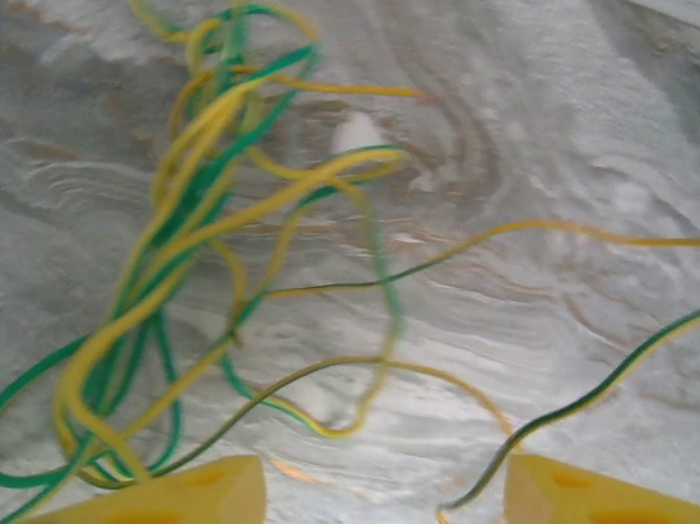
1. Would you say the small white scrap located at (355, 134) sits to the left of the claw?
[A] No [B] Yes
B
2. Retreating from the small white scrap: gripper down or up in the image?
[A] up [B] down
B
